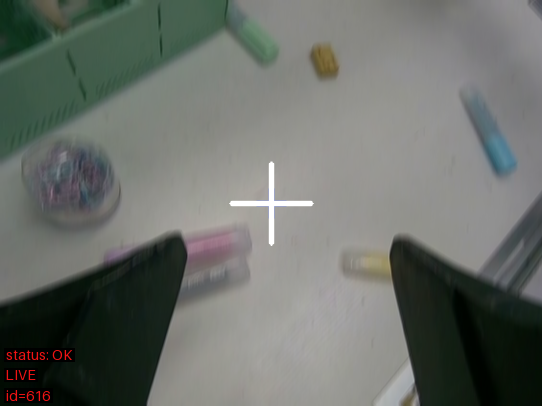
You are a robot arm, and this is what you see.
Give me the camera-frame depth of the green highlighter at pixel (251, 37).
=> Maybe 15.3 in.
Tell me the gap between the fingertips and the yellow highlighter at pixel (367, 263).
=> Around 8.7 in to the yellow highlighter at pixel (367, 263).
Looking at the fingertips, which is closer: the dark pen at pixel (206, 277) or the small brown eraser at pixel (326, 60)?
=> Pretty sure it's the dark pen.
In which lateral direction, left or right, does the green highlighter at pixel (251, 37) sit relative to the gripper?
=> Left for the green highlighter at pixel (251, 37).
